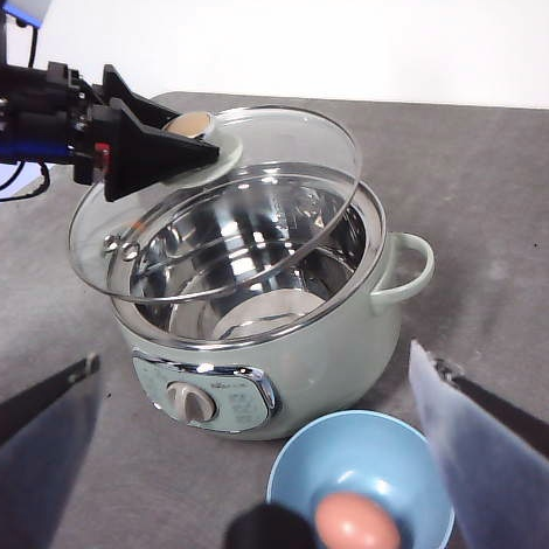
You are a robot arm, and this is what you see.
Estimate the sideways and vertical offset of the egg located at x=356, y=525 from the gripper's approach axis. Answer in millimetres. right: 62 / down: 210
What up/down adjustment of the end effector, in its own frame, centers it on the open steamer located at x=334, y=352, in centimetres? down: 12.1
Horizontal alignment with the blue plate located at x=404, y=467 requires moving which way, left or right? right
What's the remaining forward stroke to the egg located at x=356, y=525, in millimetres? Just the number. 146
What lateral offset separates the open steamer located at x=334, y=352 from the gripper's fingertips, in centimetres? right: 5.3
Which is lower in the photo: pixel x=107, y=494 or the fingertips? pixel x=107, y=494
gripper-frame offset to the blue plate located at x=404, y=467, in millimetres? right: 103 / down: 199 / forward: 186
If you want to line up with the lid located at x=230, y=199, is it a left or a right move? left
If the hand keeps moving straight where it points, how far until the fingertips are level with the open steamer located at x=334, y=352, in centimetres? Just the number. 21.4
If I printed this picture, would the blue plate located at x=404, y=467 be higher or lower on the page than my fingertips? lower
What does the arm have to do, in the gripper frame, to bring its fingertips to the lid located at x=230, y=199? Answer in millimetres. left: 29 / down: 51 / forward: 385
